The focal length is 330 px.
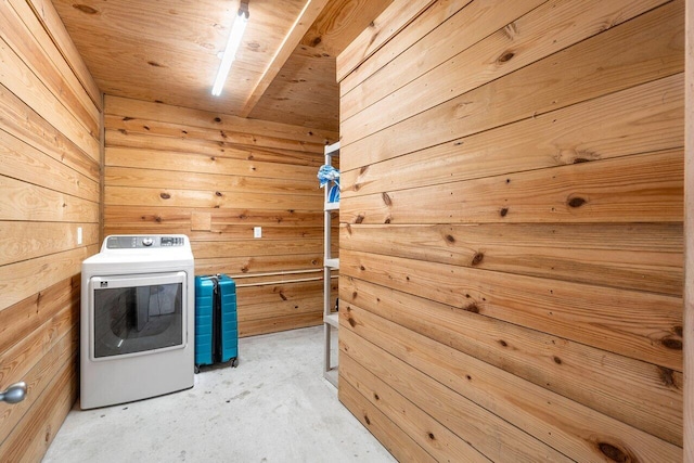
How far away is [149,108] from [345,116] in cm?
211

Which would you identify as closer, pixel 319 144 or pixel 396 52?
pixel 396 52

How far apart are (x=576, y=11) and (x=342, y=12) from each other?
132 centimetres

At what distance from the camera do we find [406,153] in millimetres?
1534

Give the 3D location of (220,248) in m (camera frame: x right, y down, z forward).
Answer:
(-1.28, 0.18, 3.35)

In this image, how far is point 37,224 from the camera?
5.18 ft

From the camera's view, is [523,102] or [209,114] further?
[209,114]

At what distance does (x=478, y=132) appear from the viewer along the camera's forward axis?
1.18 meters

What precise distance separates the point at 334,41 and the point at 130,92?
1940 mm

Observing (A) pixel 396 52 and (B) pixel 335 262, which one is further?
(B) pixel 335 262

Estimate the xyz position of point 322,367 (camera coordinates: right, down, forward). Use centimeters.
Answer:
(-20, 111, 270)

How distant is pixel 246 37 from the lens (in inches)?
81.0

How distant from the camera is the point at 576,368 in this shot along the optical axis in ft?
2.93

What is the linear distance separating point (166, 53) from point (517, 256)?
2492mm

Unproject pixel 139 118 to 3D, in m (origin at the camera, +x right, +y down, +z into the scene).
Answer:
(-1.90, -1.03, 3.02)

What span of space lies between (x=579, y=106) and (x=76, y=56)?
9.29 ft

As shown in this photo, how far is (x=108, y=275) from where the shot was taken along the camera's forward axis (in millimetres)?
2102

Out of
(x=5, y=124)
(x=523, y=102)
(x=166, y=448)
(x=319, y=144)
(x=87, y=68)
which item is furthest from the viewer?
(x=319, y=144)

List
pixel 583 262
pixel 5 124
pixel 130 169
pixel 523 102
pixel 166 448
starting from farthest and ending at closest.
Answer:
pixel 130 169 → pixel 166 448 → pixel 5 124 → pixel 523 102 → pixel 583 262

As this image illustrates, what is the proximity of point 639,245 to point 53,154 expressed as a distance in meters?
2.53

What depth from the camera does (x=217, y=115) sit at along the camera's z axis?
10.9ft

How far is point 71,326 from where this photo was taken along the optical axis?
212cm

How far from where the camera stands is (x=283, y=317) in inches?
145
